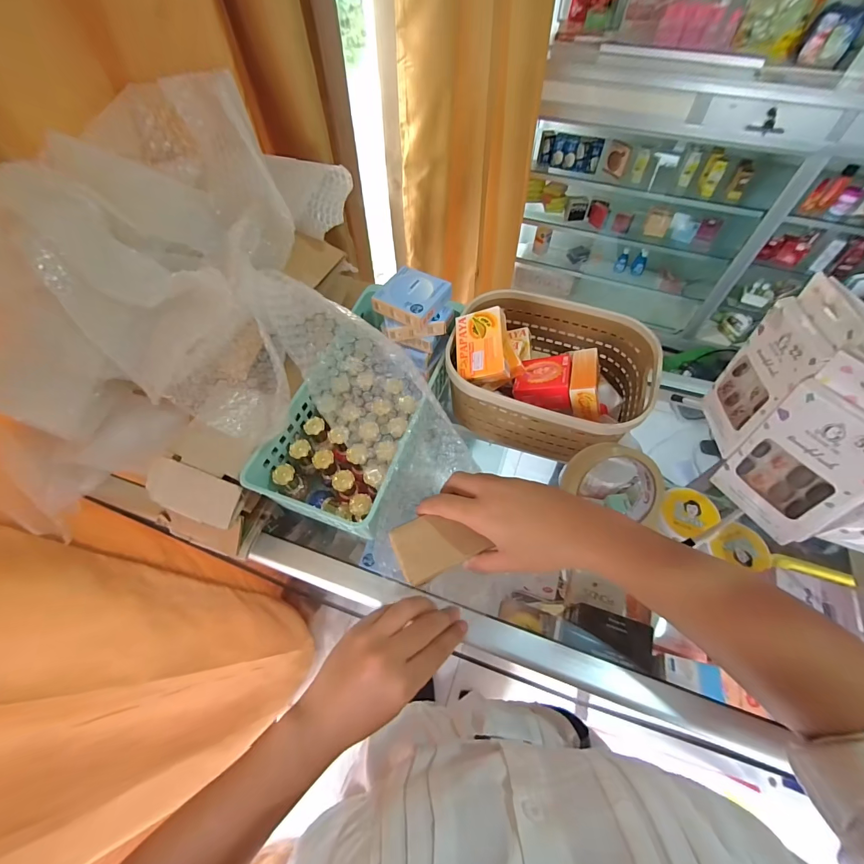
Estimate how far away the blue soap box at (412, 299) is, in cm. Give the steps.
Edges: (373, 298), (452, 297)
Actual size ≈ 8.6 cm
Size in pixels = √((452 − 373)² + (298 − 297)²) = 79 px
Focal length ≈ 380 px
Distance from the camera = focal length × actual size ÷ size in pixels = 380 × 8.6 ÷ 79 = 41.4 cm
